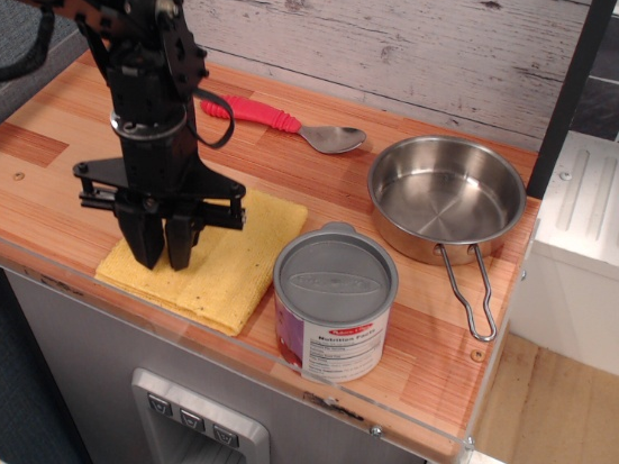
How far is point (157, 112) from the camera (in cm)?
34.7
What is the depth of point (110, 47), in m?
0.35
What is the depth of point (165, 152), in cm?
36.6
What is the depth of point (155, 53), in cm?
34.5
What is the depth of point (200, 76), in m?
0.37
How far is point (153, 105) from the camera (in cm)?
34.4
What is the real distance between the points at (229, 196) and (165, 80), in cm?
7.7
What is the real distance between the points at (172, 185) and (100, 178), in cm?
4.5
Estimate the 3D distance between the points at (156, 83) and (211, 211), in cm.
9.4
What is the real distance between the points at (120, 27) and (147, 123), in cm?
6.4
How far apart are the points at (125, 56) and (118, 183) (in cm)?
8.1
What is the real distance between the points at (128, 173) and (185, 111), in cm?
4.7
